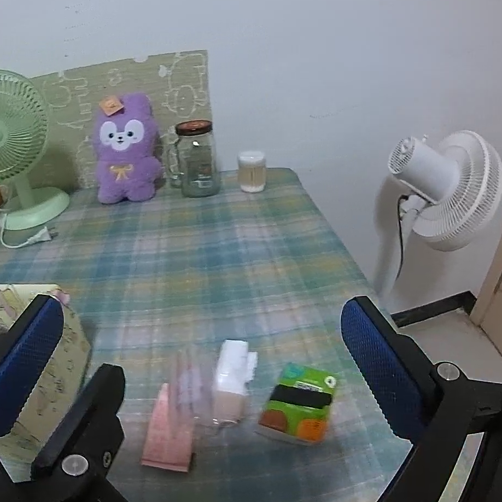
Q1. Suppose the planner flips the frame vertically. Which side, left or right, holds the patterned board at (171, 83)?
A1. Left

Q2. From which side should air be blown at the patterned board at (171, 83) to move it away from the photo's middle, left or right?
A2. Right

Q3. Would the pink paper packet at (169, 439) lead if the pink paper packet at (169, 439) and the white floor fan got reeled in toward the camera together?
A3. Yes

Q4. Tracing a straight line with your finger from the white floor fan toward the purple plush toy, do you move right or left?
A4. Left

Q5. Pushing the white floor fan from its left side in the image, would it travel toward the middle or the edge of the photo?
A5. The edge

